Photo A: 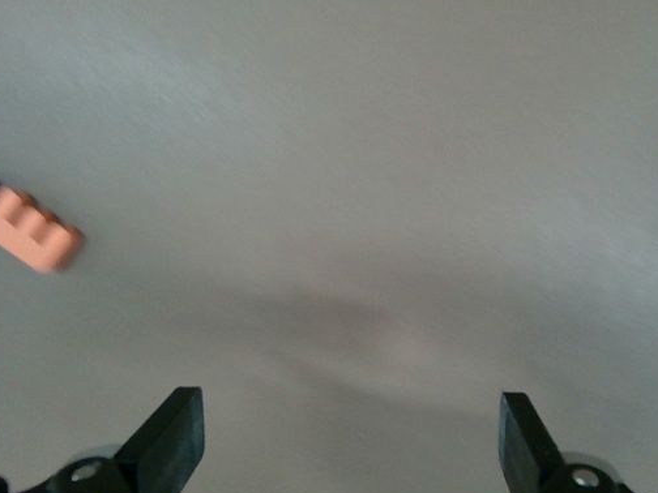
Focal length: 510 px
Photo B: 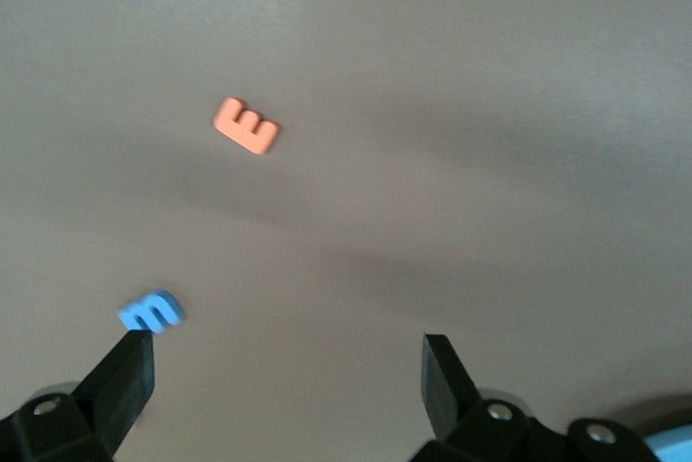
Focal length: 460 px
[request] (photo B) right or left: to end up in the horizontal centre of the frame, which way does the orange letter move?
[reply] Right.
